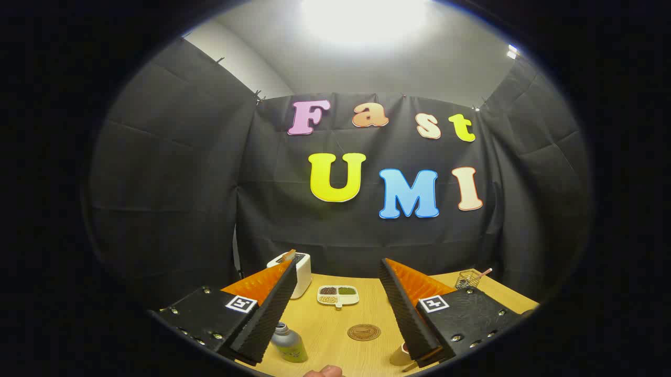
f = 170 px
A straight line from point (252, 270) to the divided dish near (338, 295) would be 601 millimetres long.
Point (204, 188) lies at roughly 665 millimetres from the camera.
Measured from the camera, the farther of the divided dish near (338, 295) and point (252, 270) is point (252, 270).
